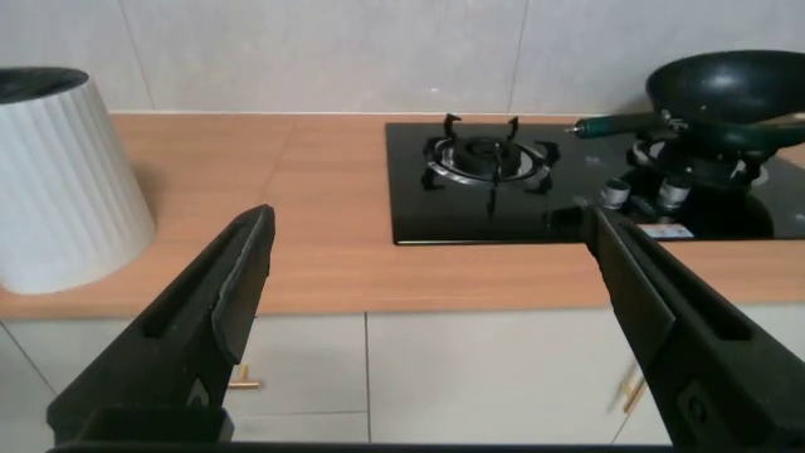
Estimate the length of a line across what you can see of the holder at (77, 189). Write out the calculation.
Actual size: about 23.1 cm
Endpoints: (77, 69), (77, 286)
Size in pixels = 286 - 69 = 217 px
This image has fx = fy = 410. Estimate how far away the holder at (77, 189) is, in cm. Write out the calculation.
Depth = focal length * actual size / size in pixels = 410 * 23.1 / 217 = 43.6 cm
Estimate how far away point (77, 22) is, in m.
0.811
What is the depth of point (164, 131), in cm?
79.2
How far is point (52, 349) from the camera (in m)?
0.493
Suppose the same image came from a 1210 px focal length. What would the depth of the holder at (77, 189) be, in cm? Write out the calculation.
Depth = focal length * actual size / size in pixels = 1210 * 23.1 / 217 = 128.8 cm
